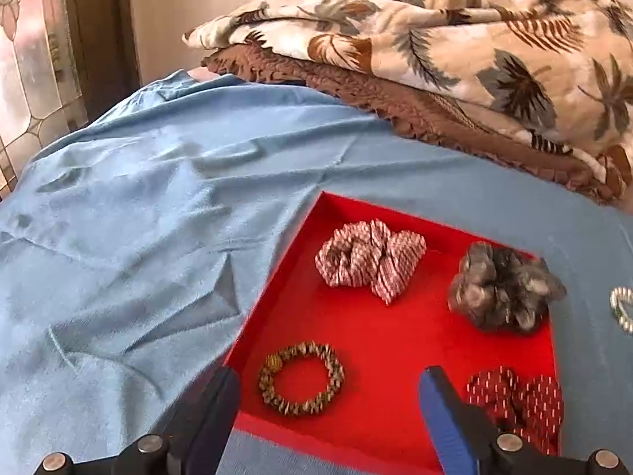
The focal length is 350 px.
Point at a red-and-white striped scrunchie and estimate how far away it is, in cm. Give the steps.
Pixel: (371, 259)
Opposite edges: (323, 242), (414, 274)
Size in the image = sqrt((414 - 323)^2 + (274 - 242)^2) = 96 px
Real size: about 8.3 cm
Distance from the camera = focal length * real size / size in the image = 350 * 8.3 / 96 = 30.3 cm
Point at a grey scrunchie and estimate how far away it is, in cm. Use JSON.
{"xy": [503, 287], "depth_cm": 27.4}
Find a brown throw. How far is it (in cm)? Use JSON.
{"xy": [420, 109], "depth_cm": 51.8}
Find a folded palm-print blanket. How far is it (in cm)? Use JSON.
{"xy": [449, 46], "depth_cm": 44.2}
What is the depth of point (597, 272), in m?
0.36
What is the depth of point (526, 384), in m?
0.23
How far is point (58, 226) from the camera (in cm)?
32.8
